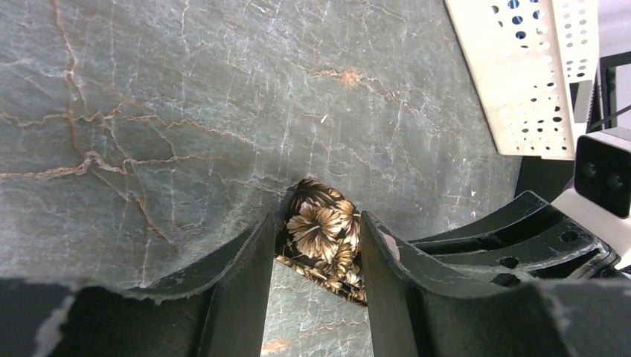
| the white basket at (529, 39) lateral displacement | right 18.6cm |
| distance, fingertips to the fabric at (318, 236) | 1.2cm |
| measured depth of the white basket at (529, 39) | 27.9cm |
